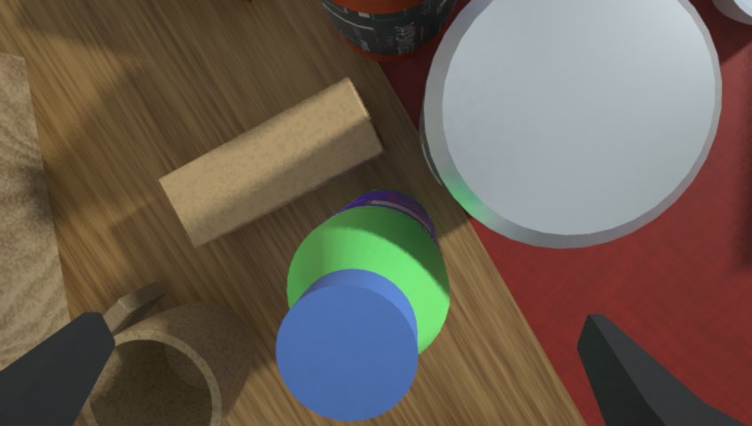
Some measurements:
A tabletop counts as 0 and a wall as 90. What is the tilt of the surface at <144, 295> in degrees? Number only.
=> 90
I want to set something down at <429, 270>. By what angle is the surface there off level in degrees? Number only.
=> 67
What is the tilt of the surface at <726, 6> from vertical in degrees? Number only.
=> 19
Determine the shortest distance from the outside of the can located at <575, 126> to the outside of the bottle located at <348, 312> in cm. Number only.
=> 1.3
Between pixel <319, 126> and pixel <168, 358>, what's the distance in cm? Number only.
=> 16.0
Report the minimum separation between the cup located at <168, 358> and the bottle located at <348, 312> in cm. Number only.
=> 6.2
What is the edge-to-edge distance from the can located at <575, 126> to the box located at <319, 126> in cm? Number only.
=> 1.5
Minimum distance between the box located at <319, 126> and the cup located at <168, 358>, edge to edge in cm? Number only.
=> 3.4
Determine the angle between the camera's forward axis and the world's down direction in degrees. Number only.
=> 9
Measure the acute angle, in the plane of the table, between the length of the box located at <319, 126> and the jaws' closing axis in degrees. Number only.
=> 27
